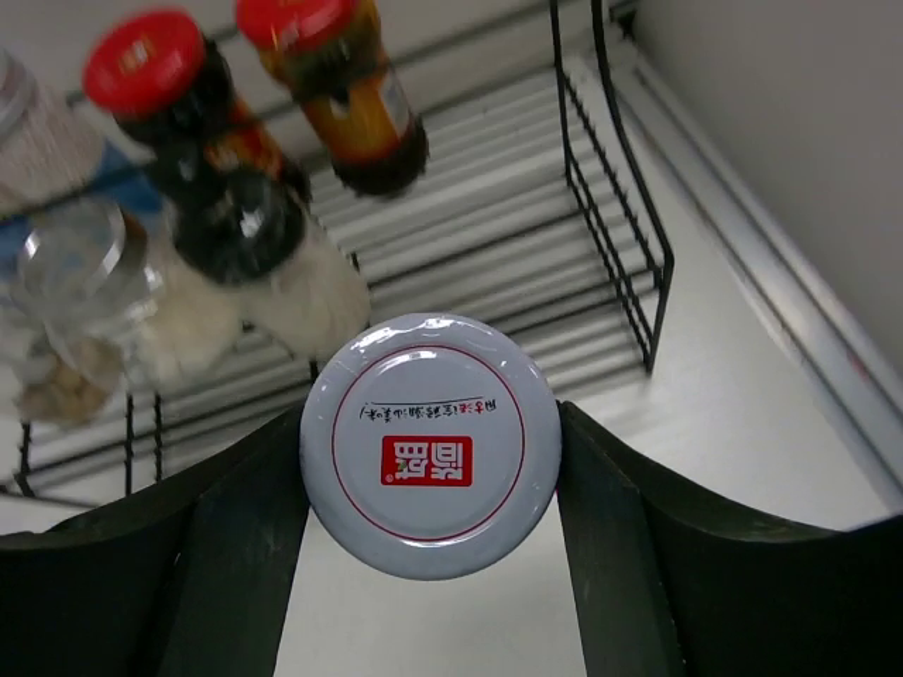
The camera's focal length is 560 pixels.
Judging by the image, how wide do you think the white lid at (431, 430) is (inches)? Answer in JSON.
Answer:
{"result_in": 2.3}
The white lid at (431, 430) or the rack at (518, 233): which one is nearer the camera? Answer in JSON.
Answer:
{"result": "white lid"}
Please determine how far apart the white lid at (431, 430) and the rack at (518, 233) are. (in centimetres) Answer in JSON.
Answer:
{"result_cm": 39.3}
